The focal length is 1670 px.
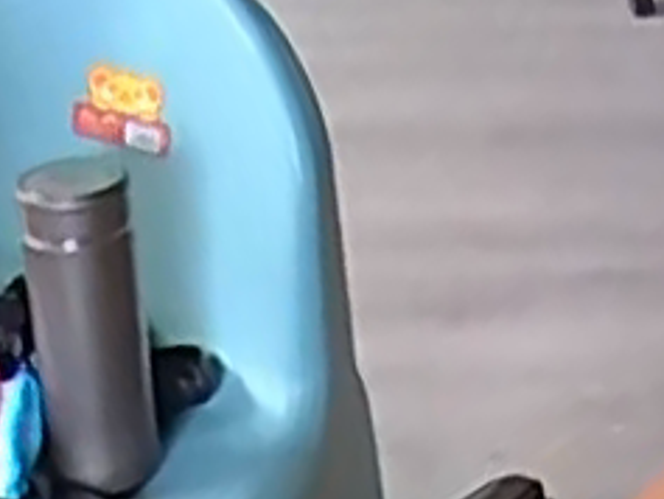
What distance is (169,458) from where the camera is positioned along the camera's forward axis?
98.4 cm

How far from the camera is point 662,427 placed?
58.52 inches

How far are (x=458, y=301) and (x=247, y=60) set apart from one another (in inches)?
24.93

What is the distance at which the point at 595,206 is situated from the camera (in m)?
1.816

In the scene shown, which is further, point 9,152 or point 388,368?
point 388,368

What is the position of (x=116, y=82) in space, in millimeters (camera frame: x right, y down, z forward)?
(-131, -101, 1017)

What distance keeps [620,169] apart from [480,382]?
18.80 inches

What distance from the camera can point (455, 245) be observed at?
66.89 inches

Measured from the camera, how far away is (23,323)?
0.974 m

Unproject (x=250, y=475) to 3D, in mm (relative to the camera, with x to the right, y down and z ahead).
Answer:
(-46, 128, 955)

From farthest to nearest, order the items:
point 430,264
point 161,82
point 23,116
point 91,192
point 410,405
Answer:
point 430,264 > point 410,405 > point 23,116 > point 161,82 > point 91,192

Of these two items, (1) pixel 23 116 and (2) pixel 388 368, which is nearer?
(1) pixel 23 116

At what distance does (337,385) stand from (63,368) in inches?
7.28

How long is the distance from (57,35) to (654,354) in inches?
26.86

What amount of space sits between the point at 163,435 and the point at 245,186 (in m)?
0.161

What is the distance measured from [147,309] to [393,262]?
0.627 m

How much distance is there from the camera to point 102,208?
89.2cm

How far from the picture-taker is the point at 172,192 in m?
1.039

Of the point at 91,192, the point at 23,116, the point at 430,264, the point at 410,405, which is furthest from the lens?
the point at 430,264

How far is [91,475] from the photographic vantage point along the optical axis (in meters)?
0.977

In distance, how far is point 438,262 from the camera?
1664 millimetres

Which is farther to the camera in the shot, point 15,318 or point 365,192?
point 365,192

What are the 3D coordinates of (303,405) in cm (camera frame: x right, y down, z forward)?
(-1.7, 9.4, 102.0)
